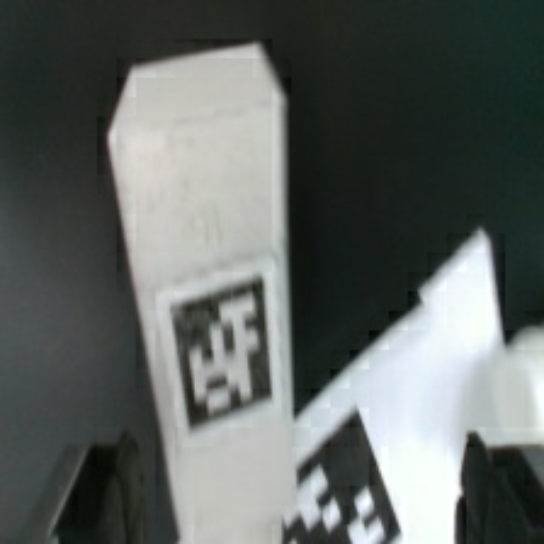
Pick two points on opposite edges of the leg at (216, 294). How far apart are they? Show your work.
Real span ≈ 3.1 cm
Opposite edges: (138, 296), (288, 293)
Apparent span = sqrt((288 - 138)^2 + (296 - 293)^2) = 150 px
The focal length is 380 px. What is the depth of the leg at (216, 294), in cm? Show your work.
Distance from the camera = focal length * real span / apparent span = 380 * 3.1 / 150 = 7.9 cm
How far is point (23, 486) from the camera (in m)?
0.119
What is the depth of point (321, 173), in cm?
11.0
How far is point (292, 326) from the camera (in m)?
0.123
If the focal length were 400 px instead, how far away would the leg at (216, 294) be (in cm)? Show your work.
Distance from the camera = focal length * real span / apparent span = 400 * 3.1 / 150 = 8.3 cm
